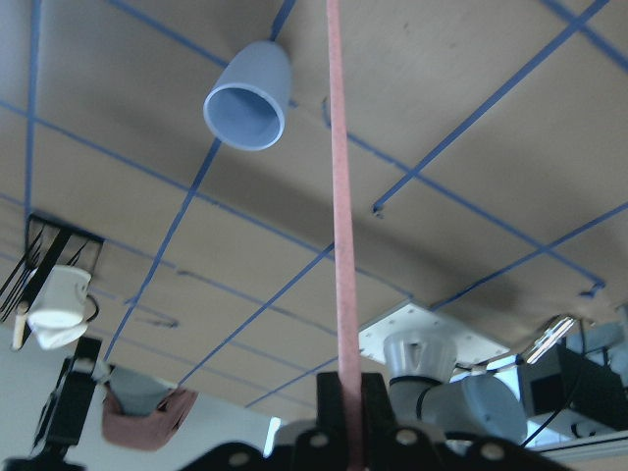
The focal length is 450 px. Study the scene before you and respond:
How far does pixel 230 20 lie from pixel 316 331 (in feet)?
2.282

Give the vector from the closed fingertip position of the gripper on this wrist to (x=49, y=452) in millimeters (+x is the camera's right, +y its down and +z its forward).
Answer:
(-243, 129, 226)

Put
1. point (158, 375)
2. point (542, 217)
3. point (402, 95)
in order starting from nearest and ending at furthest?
point (402, 95), point (542, 217), point (158, 375)

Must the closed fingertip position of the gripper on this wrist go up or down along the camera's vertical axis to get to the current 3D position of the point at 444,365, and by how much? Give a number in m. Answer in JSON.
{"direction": "down", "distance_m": 0.199}

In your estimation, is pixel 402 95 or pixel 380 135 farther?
pixel 380 135

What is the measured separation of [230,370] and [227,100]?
0.982 m

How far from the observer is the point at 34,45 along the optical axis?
539 mm

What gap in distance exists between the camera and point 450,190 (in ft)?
2.025

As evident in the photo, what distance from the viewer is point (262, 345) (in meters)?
1.117

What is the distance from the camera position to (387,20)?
452 millimetres

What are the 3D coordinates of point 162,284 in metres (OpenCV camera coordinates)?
(-0.329, 0.108, 0.949)

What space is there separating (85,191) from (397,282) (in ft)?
1.806

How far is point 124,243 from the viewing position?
2.790 ft

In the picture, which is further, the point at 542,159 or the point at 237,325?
the point at 237,325

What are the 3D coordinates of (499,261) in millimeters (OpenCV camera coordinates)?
(285, 46, 719)

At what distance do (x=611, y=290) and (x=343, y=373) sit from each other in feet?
2.454

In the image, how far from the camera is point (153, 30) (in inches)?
19.72

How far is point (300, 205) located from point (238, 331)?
498 millimetres

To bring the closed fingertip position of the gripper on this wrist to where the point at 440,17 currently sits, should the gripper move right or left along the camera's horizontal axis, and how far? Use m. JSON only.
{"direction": "right", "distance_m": 0.106}

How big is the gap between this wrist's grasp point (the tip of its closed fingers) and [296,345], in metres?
0.953

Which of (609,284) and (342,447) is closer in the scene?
(342,447)

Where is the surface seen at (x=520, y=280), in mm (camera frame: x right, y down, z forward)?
(331, 78, 747)

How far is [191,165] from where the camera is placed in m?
0.659

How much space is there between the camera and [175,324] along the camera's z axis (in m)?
1.098

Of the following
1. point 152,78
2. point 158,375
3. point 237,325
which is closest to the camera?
point 152,78

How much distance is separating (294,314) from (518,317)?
43.9 centimetres

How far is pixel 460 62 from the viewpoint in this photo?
0.474 metres
